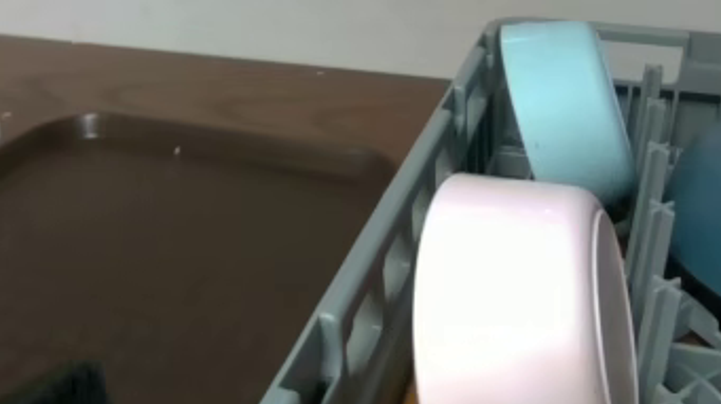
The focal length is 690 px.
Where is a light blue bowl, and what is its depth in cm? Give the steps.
Pixel: (563, 98)
Edge pixels: (518, 126), (616, 100)
Size in the image = √((616 − 518)² + (126 − 100)²) = 101 px
Physical size ≈ 5.0 cm
Distance from the camera = focal length × physical size ÷ size in the image = 690 × 5.0 ÷ 101 = 34.2 cm
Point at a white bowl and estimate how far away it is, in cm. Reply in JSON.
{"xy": [525, 352], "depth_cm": 18.6}
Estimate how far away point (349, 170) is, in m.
0.487
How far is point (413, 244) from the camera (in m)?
0.299
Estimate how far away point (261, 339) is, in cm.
34.2
